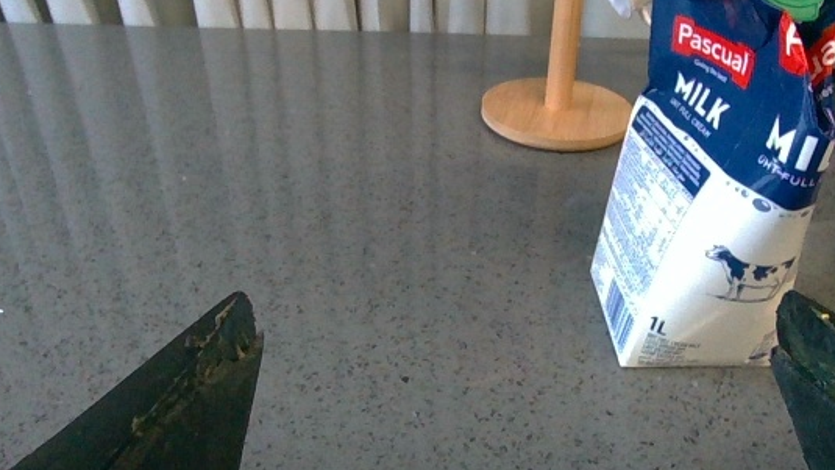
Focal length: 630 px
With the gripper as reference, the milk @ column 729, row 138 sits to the right.
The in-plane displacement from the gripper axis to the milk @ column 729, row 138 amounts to 3.8 in to the right and 1.4 in down.
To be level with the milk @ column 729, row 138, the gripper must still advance 5.1 in.
